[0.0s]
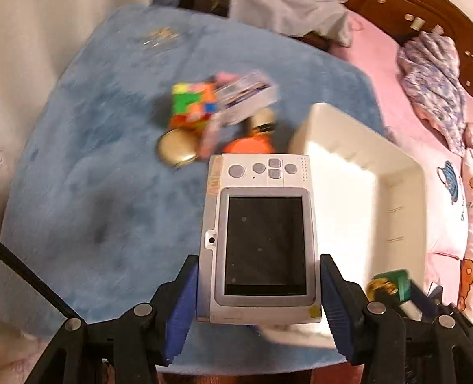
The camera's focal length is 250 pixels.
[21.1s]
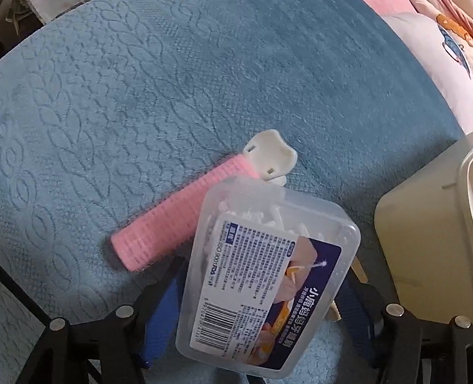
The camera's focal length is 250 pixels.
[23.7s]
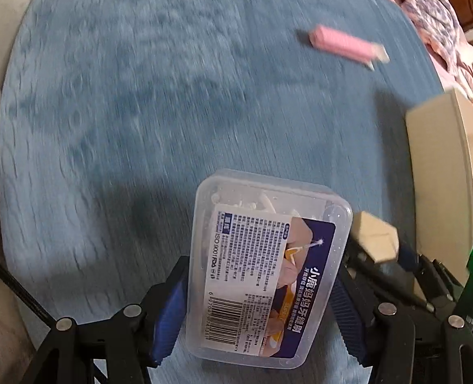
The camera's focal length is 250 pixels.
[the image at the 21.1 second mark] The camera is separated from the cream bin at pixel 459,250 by 0.089 meters.
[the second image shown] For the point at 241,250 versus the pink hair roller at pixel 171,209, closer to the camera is the point at 241,250.
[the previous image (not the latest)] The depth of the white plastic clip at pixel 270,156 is 0.130 meters.
